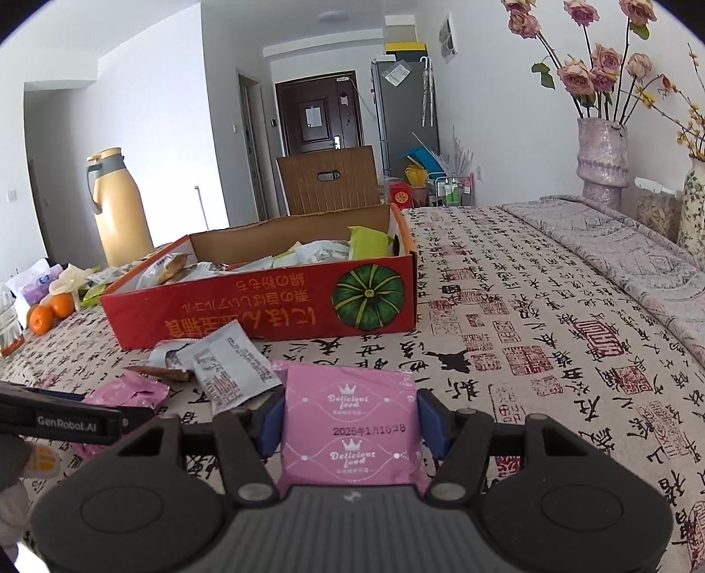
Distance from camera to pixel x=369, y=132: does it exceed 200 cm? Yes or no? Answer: Yes
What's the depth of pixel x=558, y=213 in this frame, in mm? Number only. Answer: 587
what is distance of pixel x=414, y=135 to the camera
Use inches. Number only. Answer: 106.2
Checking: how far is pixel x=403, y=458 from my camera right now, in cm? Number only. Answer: 10.7
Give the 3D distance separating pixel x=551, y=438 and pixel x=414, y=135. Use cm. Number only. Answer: 319.5
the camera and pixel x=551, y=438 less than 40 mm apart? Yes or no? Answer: No
